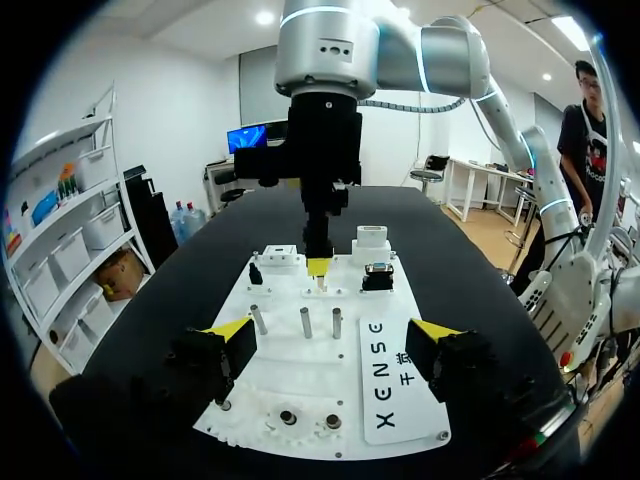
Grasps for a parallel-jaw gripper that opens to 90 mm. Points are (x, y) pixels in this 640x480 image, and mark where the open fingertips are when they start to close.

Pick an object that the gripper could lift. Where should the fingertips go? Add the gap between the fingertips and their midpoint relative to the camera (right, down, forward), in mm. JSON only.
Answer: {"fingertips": [[260, 254], [309, 255]], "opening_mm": 87, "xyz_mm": [-78, 18, 354]}

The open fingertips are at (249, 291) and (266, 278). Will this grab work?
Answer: Yes

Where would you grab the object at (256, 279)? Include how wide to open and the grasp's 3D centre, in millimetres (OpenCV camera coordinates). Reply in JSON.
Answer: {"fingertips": [[237, 284], [278, 283]], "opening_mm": 61, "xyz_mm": [-99, 54, 273]}

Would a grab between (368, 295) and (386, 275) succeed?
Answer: Yes

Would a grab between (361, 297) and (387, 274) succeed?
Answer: Yes

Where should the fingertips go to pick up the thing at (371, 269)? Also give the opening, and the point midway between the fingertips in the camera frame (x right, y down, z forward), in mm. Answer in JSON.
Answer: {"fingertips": [[355, 275], [402, 293]], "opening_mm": 69, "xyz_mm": [62, 51, 263]}

